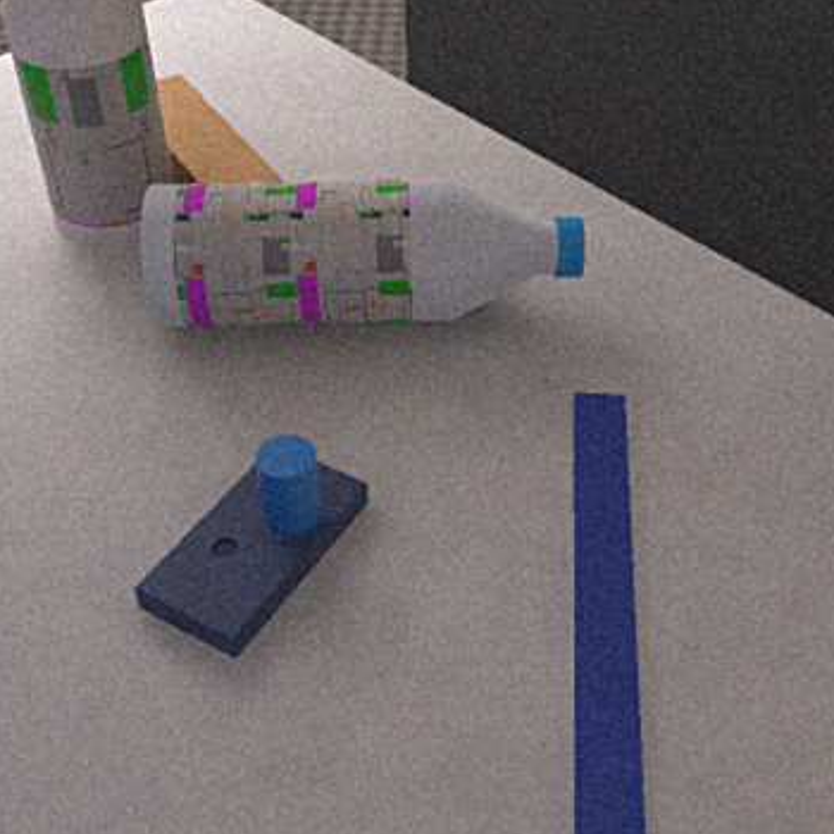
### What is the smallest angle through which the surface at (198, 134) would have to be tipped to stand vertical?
90 deg

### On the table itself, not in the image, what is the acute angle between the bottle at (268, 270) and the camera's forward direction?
89 deg

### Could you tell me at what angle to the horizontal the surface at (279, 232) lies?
37 deg

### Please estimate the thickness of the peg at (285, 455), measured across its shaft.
25 millimetres

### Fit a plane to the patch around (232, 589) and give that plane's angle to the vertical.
90 deg

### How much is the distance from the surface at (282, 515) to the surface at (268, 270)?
136 millimetres

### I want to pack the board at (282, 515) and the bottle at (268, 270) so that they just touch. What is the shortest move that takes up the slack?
78 millimetres

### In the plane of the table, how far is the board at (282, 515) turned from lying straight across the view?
59 deg

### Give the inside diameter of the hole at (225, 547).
11 millimetres

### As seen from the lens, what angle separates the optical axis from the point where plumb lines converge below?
46 deg

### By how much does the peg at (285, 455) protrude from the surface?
34 millimetres

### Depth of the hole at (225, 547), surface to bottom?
3 millimetres

